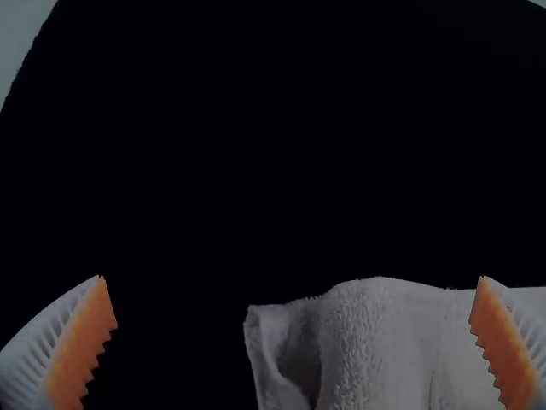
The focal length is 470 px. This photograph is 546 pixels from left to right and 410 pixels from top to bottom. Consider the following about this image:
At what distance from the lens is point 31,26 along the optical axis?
334 millimetres

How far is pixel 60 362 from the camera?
0.087m

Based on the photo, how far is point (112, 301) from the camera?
0.209 m

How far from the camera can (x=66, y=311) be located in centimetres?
10.1

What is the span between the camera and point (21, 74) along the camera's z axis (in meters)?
0.289

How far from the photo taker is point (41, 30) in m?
0.327

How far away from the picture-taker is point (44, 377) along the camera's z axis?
8.1cm

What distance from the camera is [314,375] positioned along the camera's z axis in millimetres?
189
